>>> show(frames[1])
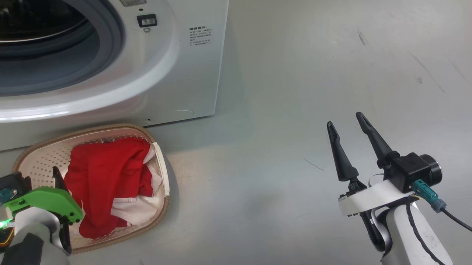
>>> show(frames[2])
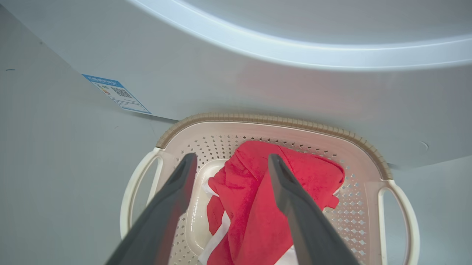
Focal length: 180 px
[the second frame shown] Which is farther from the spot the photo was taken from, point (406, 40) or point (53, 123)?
Point (53, 123)
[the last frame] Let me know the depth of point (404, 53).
138 mm
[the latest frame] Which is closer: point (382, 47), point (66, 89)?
Point (382, 47)
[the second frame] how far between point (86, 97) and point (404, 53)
450 mm
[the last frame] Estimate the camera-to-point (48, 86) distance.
316 mm
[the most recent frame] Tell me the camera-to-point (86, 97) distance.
321 mm
